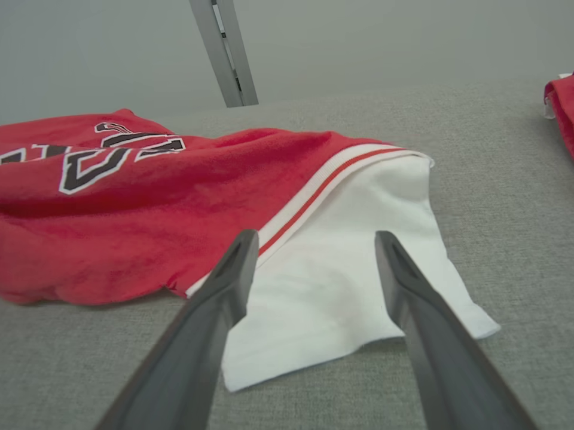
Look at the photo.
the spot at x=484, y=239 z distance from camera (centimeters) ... 16
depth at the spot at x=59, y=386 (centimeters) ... 15
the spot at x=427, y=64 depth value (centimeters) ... 59
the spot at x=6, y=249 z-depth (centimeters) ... 18
